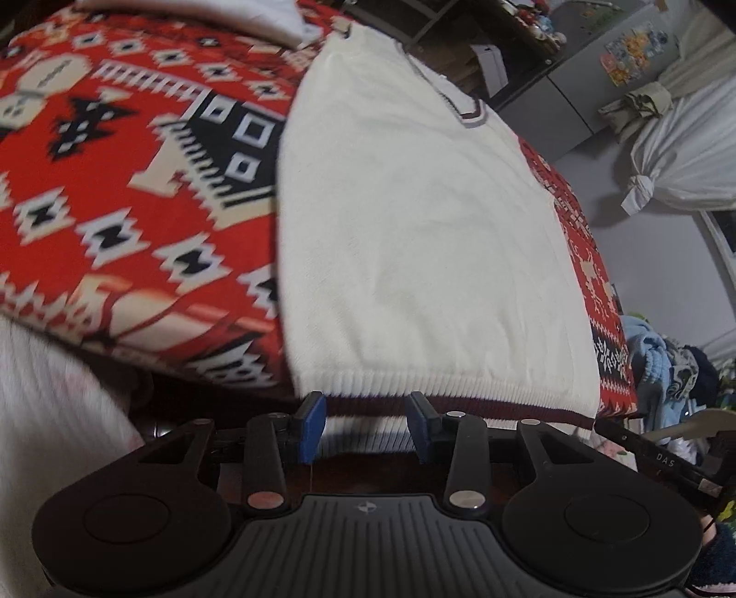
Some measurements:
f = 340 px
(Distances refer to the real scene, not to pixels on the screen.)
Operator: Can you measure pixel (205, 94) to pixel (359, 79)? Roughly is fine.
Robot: 16 cm
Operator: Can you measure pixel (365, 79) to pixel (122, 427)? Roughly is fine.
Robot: 36 cm
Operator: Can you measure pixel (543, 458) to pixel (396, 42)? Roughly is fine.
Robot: 59 cm
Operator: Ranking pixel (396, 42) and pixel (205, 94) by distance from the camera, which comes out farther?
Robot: Pixel (396, 42)
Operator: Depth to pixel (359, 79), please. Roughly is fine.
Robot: 27 cm
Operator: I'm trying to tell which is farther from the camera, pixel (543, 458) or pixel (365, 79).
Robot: Pixel (365, 79)
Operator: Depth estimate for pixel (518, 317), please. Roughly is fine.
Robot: 27 cm
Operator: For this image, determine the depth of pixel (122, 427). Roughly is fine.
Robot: 16 cm
